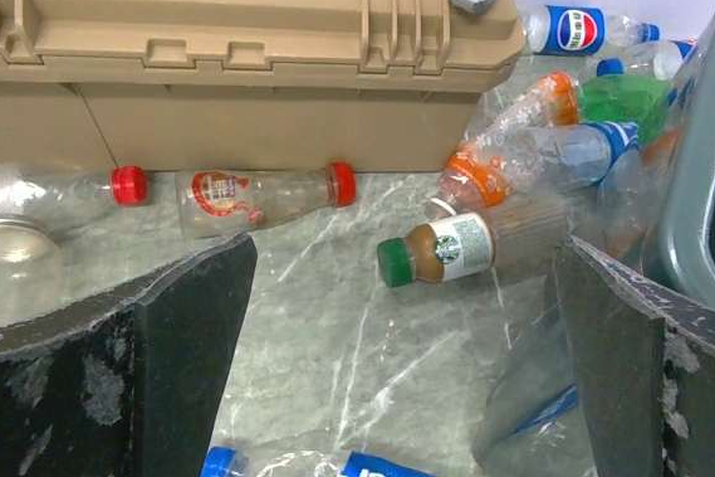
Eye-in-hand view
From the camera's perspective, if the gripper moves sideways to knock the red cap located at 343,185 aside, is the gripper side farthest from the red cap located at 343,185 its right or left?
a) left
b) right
b)
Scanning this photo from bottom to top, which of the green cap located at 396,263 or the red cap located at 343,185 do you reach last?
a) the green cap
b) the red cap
b)
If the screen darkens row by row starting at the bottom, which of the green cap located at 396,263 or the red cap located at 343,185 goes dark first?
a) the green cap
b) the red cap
a)
